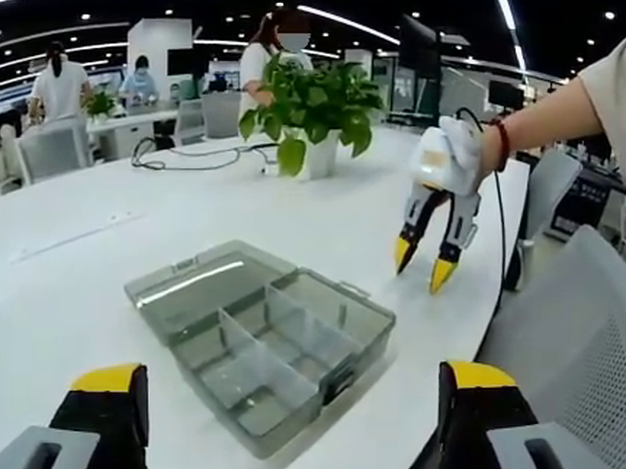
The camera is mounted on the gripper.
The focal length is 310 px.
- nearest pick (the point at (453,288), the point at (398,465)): the point at (398,465)
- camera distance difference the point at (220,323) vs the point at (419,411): 1.5in
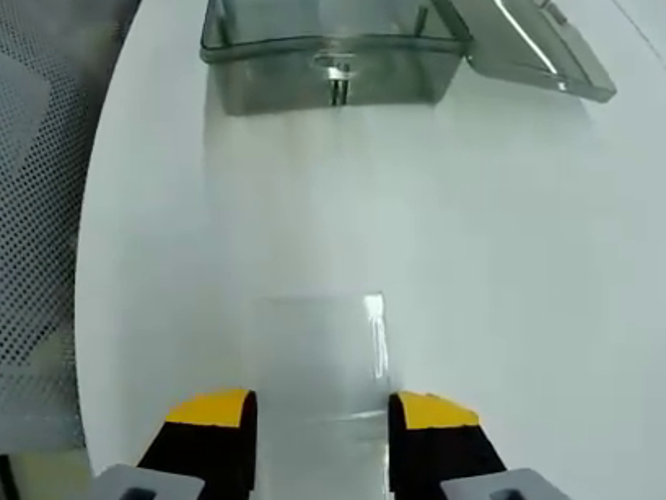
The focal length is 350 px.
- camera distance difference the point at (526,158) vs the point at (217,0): 1.3in
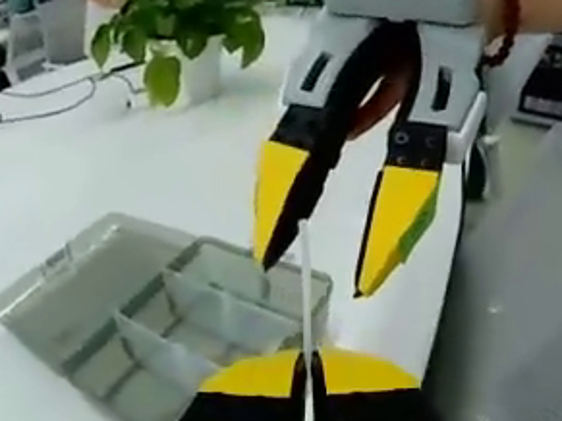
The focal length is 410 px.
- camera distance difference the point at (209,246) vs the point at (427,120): 6.9in
